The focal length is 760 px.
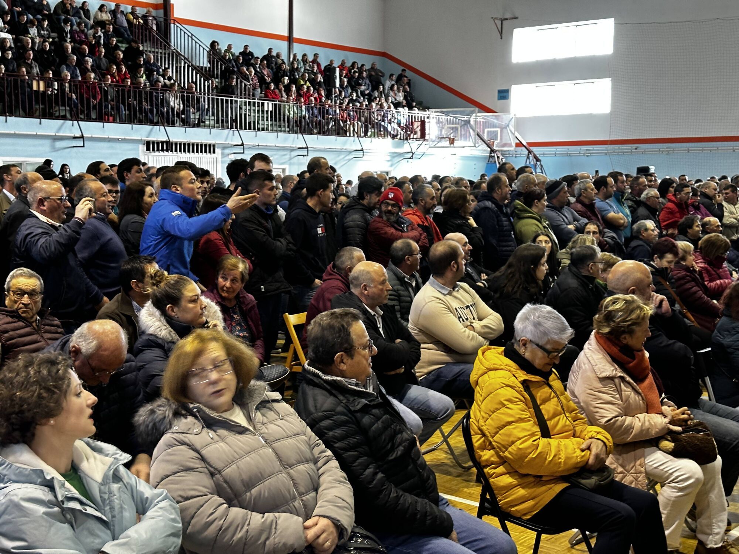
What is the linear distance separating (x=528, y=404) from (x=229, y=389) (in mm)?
1280

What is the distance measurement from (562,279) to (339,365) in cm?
257

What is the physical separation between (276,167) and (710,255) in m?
12.3

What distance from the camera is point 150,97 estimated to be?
48.2 ft

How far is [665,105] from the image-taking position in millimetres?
20625

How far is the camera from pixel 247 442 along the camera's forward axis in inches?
95.4

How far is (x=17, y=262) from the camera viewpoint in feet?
14.7

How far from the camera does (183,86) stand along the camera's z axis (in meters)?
17.5

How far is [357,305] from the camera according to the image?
13.1 ft

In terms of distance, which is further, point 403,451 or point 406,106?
point 406,106

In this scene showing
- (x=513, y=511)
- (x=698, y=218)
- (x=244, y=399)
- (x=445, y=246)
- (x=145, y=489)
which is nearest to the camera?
(x=145, y=489)

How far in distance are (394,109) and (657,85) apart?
721cm

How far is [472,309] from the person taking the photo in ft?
15.4

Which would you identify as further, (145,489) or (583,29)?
(583,29)

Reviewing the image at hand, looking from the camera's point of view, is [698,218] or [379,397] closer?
[379,397]

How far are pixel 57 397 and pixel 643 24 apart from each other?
21833 millimetres

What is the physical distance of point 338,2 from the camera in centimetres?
2425

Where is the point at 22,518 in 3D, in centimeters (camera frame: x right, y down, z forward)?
(-85, 59, 186)

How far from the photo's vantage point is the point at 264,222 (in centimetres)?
557

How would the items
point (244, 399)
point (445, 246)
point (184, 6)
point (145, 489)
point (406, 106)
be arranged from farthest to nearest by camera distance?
point (406, 106) > point (184, 6) > point (445, 246) > point (244, 399) > point (145, 489)

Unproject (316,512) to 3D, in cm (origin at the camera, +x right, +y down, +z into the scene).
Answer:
(-17, 76, 244)

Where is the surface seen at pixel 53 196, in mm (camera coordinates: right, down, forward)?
(-1870, -478, 4500)

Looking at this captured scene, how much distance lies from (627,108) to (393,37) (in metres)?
8.61
